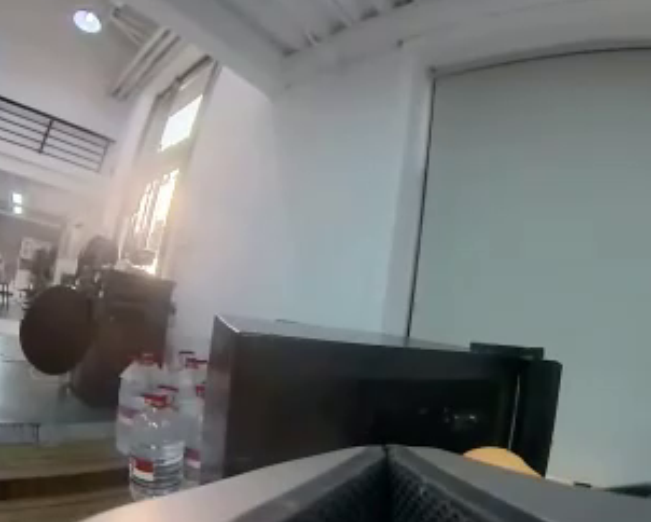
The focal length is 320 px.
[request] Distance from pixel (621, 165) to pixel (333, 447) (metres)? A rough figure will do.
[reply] About 1.75 metres apart.
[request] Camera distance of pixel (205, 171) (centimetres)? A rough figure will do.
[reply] About 311 centimetres.
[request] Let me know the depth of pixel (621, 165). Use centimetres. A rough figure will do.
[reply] Looks like 115 centimetres.
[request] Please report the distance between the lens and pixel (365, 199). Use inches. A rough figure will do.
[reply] Maybe 71 inches.
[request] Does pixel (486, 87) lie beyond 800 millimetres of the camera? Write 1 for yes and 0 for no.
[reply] 1
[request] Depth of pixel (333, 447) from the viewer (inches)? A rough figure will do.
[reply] 13 inches.
